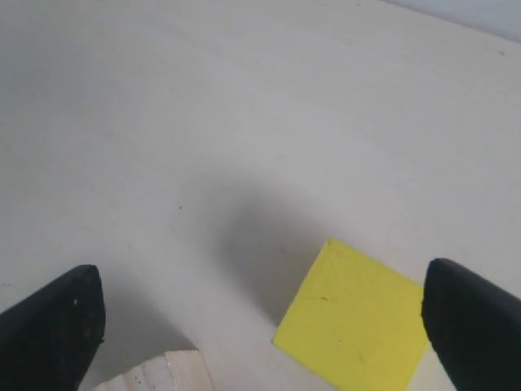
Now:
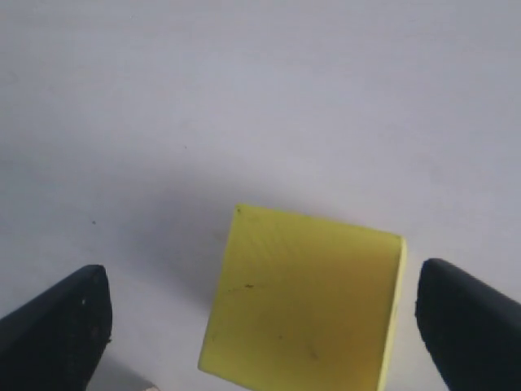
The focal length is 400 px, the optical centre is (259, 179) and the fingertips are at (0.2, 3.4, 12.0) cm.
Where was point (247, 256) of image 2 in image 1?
[328, 277]
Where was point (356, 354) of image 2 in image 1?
[393, 365]
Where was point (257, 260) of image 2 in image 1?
[335, 283]
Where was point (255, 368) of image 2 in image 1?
[315, 356]
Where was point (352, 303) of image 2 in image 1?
[397, 330]
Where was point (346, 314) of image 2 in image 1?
[391, 337]
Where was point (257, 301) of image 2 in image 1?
[328, 311]
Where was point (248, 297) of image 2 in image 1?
[322, 306]
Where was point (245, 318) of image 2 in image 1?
[316, 319]
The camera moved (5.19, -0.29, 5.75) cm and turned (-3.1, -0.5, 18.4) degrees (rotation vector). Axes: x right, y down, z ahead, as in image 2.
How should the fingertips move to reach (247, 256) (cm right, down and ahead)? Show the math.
Same point in image 1: (328, 277)
Lens distortion: small
Without the rotation = (328, 277) rotated by (3.1, 0.5, -18.4) degrees = (355, 228)
Parallax in x = 355 − 247 = 108 px
Pixels from centre = 355 − 259 = 96 px
Depth = (focal length × move right − pixels from centre × move ahead) ÷ parallax = (400 × 5.19 − 96 × 5.75) ÷ 108 = (2076 − 552) ÷ 108 = 1524 ÷ 108 = 14.1 cm
Right of the camera = (x − centre x) × depth ÷ focal length = (247 − 259) × 14.1 ÷ 400 = -0.4 cm
Down from the camera = (y − centre y) × depth ÷ focal length = (256 − 179) × 14.1 ÷ 400 = 2.7 cm
Offset = (right, down, depth) − fingertips = (-0.4, 2.7, 14.1) − (0.2, 3.4, 12.0) = (-0.6, -0.7, 2.1) cm
If I closed now, would that point be between the fingertips? no
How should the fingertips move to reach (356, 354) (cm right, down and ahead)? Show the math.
Same point in image 1: (393, 365)
Lens distortion: small
Without the rotation = (393, 365) rotated by (3.1, 0.5, -18.4) degrees = (442, 289)
Parallax in x = 442 − 356 = 86 px
Pixels from centre = 442 − 259 = 183 px
Depth = (focal length × move right − pixels from centre × move ahead) ÷ parallax = (400 × 5.19 − 183 × 5.75) ÷ 86 = (2076 − 1052.25) ÷ 86 = 1023.75 ÷ 86 = 11.9 cm
Right of the camera = (x − centre x) × depth ÷ focal length = (356 − 259) × 11.9 ÷ 400 = 2.9 cm
Down from the camera = (y − centre y) × depth ÷ focal length = (354 − 179) × 11.9 ÷ 400 = 5.2 cm
Offset = (right, down, depth) − fingertips = (2.9, 5.2, 11.9) − (0.2, 3.4, 12.0) = (2.7, 1.8, -0.1) cm
If I closed now, would that point be between the fingertips? maybe
